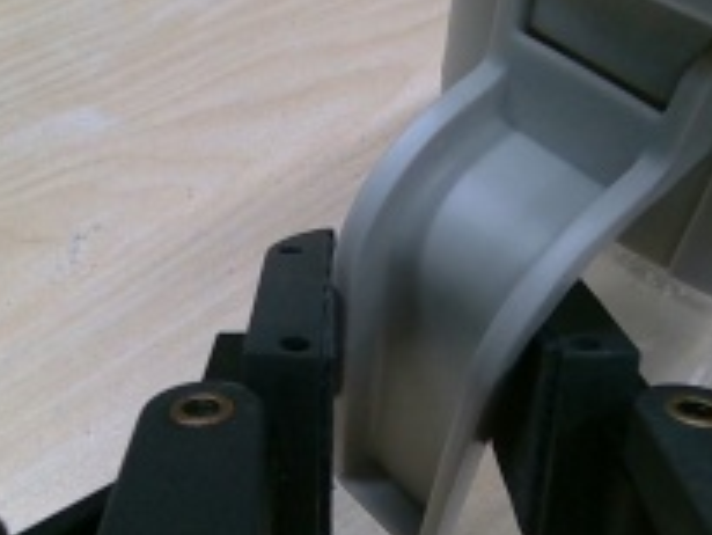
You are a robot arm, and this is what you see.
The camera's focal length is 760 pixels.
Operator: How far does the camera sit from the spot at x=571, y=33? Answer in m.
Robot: 0.069 metres
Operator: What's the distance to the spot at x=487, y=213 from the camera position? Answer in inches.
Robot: 2.9 inches
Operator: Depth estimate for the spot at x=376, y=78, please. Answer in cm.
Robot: 21.5 centimetres
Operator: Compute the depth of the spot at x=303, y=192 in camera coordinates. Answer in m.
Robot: 0.191 metres
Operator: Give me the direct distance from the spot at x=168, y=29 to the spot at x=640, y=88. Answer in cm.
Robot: 19.0 centimetres
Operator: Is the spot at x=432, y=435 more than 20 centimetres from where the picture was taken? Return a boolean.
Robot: False
